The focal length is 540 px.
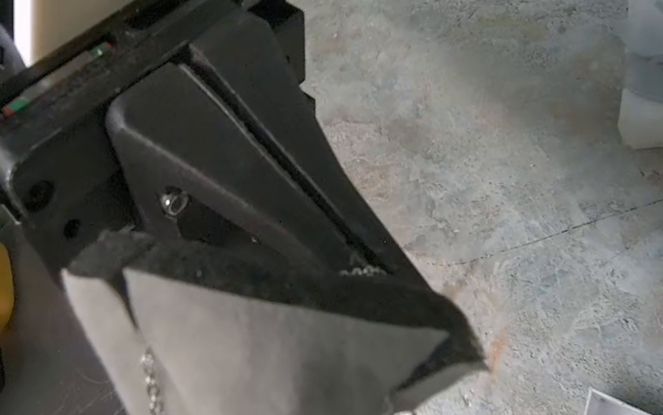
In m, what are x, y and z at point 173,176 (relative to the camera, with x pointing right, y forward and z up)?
(-0.036, 0.118, 0.007)

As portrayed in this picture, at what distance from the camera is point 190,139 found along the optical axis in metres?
0.117

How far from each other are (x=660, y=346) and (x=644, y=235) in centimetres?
5.4

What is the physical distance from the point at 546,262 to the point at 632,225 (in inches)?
1.77

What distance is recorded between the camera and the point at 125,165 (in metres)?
0.124

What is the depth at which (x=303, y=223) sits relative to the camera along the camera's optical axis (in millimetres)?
117

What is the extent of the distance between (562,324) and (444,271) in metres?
0.071

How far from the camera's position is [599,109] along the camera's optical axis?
0.361m

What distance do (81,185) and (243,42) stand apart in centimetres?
5.2

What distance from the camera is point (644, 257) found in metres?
0.324

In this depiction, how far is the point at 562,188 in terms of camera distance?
0.355 metres

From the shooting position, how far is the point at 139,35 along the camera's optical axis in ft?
0.416

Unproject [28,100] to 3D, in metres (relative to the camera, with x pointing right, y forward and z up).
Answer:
(-0.070, 0.114, 0.023)

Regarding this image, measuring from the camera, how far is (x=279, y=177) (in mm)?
119

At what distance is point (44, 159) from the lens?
11.1 centimetres

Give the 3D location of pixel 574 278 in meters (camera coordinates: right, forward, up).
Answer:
(0.129, 0.335, -0.036)

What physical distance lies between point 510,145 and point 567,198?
4.9cm
